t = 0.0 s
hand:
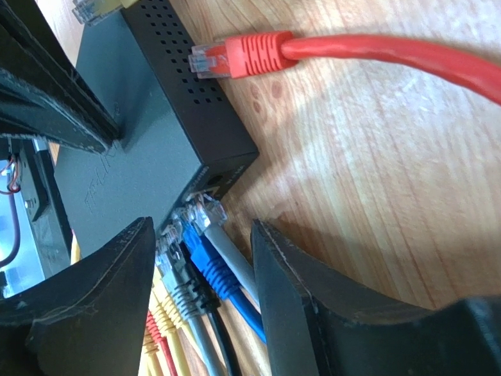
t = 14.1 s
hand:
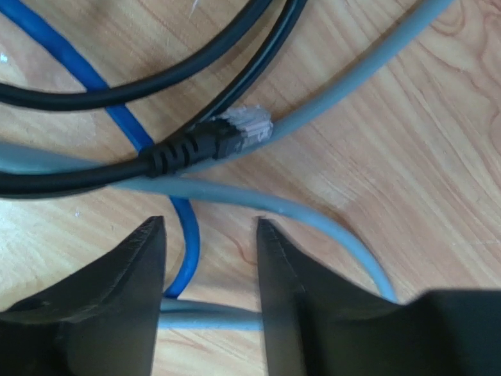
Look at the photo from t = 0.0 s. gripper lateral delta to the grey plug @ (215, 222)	0.3 cm right
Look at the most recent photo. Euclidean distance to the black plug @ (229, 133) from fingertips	3.8 cm
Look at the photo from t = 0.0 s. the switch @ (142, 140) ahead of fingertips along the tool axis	3.4 cm
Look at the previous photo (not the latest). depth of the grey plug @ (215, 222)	15.5 cm
